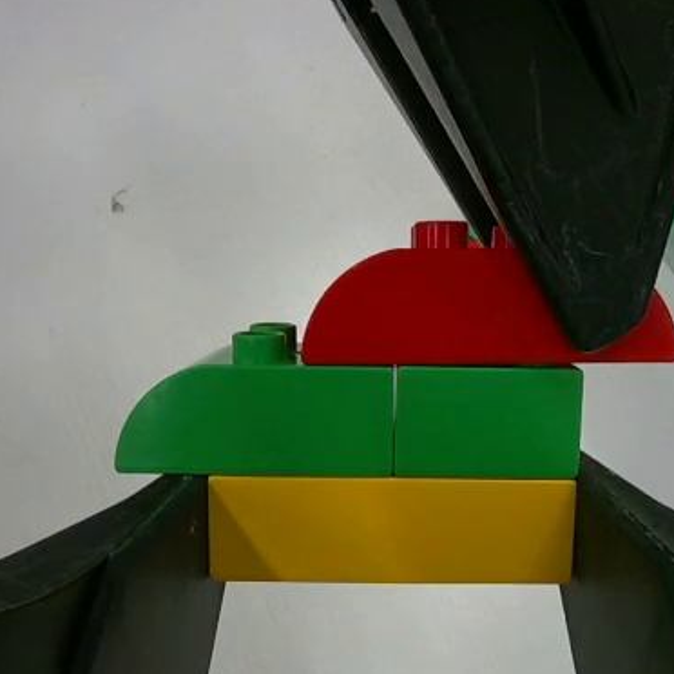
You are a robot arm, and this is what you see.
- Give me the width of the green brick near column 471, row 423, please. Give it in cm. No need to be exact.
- 2 cm.
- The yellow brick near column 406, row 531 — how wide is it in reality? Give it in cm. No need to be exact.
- 2 cm.
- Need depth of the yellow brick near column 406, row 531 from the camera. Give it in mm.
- 123 mm.
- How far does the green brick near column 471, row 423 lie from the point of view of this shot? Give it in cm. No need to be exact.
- 12 cm.
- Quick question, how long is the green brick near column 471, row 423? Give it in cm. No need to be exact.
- 3 cm.
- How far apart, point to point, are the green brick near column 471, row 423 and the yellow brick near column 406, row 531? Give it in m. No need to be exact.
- 0.02 m.
